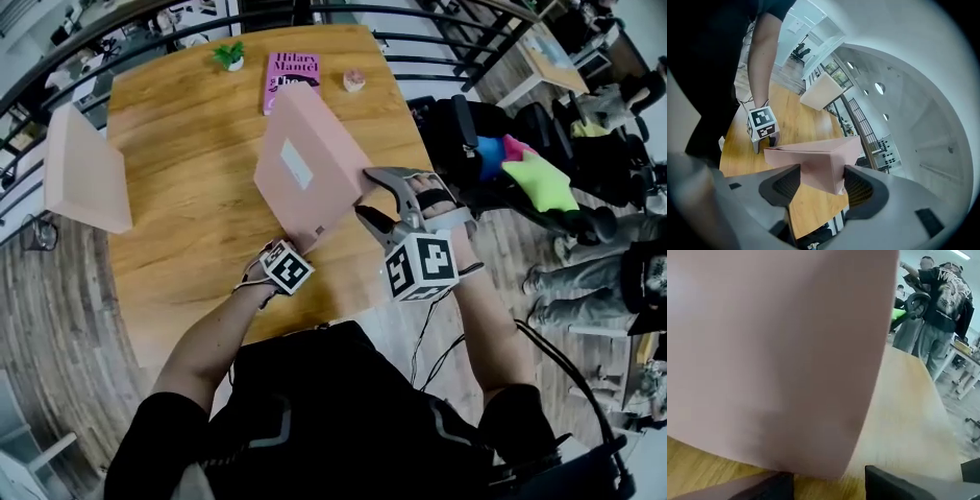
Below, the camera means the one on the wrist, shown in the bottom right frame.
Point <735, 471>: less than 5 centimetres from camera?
no

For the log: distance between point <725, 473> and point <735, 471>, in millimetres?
I get 17 millimetres.

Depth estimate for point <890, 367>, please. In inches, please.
It's about 11.5 inches away.

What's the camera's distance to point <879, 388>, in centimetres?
That's 21.8 centimetres.

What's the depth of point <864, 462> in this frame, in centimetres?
11.5 centimetres from the camera.

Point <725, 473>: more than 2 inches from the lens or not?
yes

